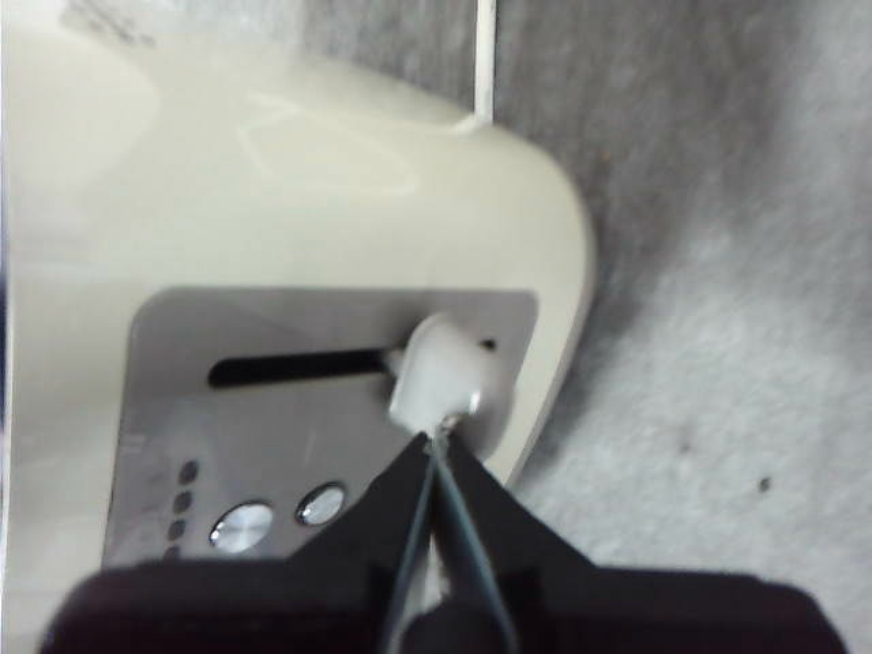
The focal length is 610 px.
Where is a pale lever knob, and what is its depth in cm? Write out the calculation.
Position in the image: (439, 375)
Opposite edges: (395, 424), (477, 342)
Size in pixels = √((477 − 395)² + (424 − 342)²) = 116 px
True size ≈ 2.7 cm
Distance = focal length × true size ÷ size in pixels = 610 × 2.7 ÷ 116 = 14.2 cm
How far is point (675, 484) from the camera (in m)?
0.192
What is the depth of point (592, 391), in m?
0.212
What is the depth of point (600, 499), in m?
0.212
